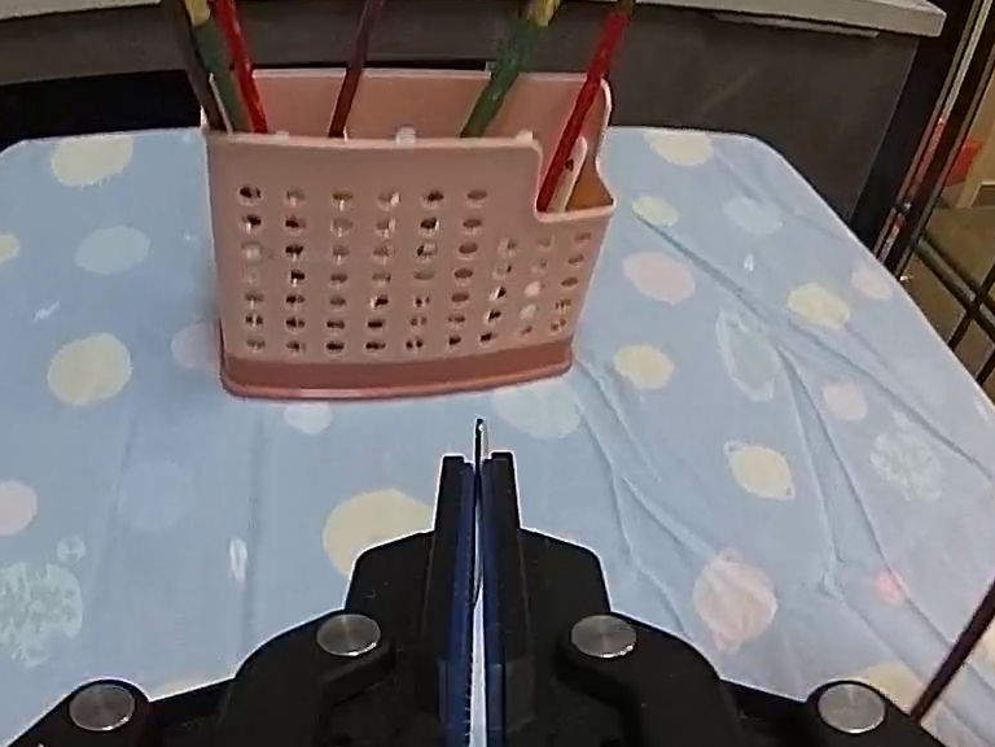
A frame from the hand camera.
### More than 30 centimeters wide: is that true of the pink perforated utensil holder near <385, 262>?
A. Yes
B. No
B. No

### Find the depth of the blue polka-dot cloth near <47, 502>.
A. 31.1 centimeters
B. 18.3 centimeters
A. 31.1 centimeters

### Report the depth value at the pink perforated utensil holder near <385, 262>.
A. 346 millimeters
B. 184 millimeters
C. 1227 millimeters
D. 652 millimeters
A. 346 millimeters

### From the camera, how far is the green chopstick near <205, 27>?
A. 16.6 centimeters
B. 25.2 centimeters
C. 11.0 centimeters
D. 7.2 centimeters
B. 25.2 centimeters

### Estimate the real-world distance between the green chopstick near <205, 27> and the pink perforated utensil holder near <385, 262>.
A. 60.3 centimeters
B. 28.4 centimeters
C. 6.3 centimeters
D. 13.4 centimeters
D. 13.4 centimeters

